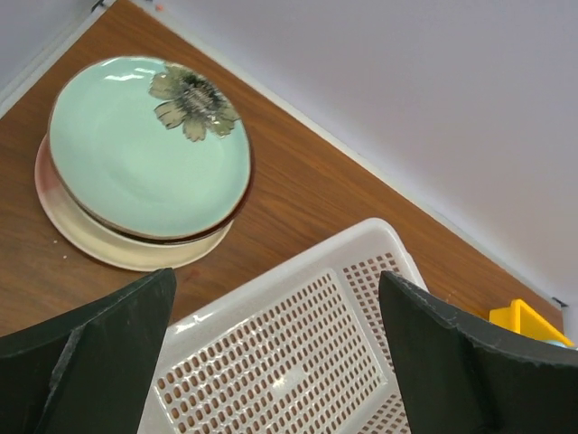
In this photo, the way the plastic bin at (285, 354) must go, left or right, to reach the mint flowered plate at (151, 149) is left.
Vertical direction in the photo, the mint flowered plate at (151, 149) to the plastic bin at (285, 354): down.
